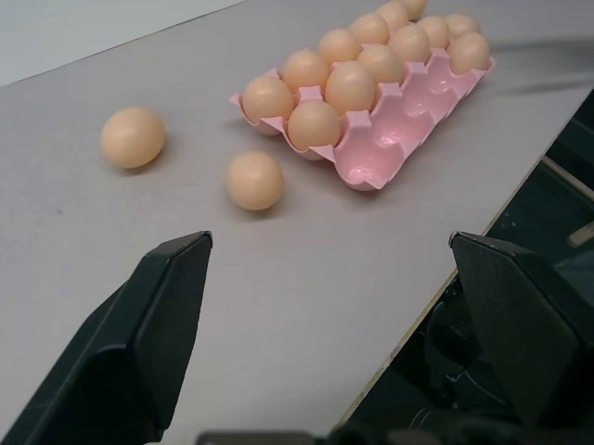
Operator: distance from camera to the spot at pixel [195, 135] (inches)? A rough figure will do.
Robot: around 11 in
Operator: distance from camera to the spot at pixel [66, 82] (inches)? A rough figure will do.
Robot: around 12 in
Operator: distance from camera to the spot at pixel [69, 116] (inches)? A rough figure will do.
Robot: around 11 in
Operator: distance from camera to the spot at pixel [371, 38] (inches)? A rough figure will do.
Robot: around 13 in
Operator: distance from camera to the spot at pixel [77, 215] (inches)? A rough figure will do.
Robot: around 9 in
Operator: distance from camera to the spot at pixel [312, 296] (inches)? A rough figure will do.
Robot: around 8 in
